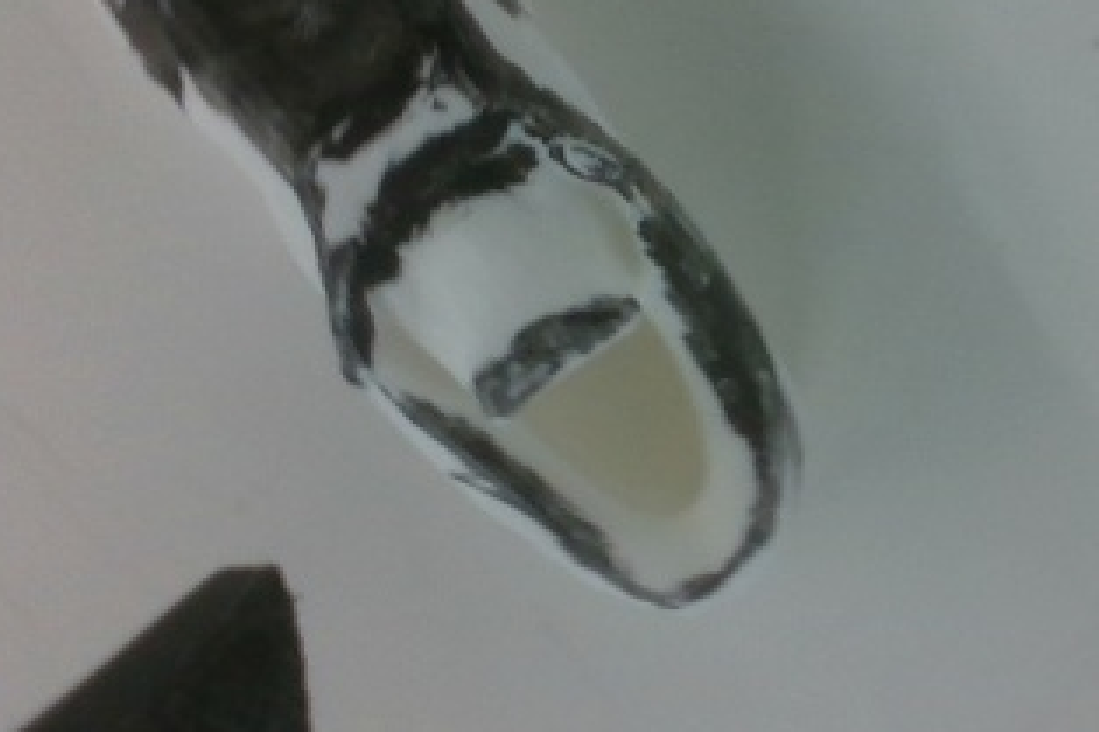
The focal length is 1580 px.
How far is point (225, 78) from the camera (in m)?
0.216
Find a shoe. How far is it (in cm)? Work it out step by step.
Position in the image: (404, 148)
Endpoints: (268, 205), (536, 26)
Size in the image = sqrt((536 - 268)**2 + (205 - 26)**2) = 322 px
Physical size ~ 4.5 cm
Distance from the camera = focal length * physical size / size in the image = 1580 * 4.5 / 322 = 22.1 cm
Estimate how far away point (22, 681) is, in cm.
26.8
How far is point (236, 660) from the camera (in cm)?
10.1
